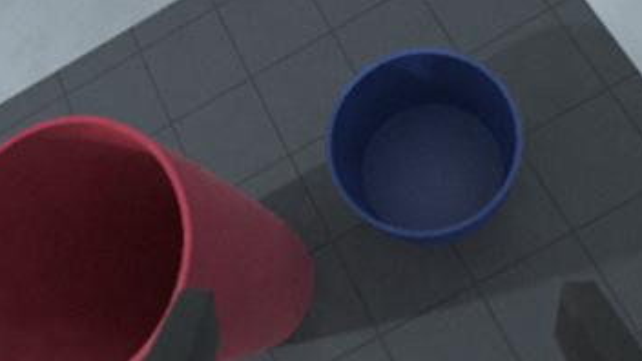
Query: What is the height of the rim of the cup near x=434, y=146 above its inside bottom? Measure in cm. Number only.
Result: 6
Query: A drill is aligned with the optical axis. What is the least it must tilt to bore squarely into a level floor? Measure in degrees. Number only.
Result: 20
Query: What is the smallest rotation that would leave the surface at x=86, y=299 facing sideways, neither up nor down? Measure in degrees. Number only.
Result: 2
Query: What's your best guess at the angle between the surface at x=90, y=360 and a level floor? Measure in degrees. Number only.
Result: 89
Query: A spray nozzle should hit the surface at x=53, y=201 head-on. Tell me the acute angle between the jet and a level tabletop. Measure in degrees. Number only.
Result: 1
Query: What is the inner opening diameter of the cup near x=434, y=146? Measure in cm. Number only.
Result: 8
